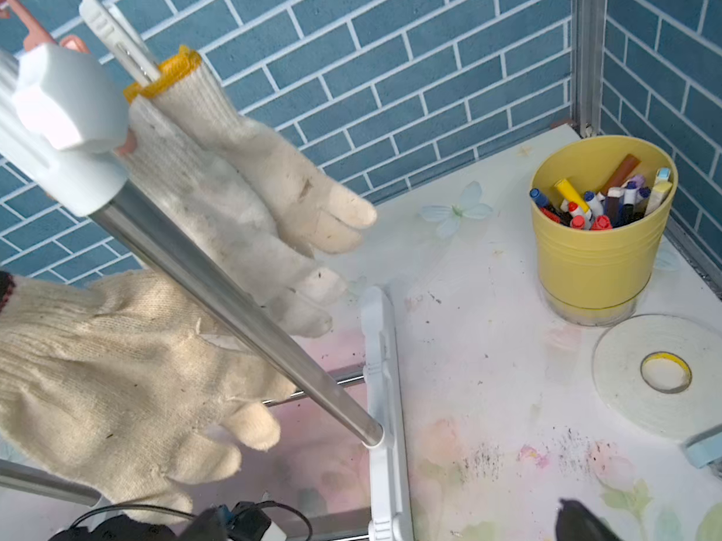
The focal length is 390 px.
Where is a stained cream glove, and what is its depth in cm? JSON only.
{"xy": [93, 376], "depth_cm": 21.9}
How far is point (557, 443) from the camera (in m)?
0.39
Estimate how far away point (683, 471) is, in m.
0.34
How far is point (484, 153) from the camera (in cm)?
69.7
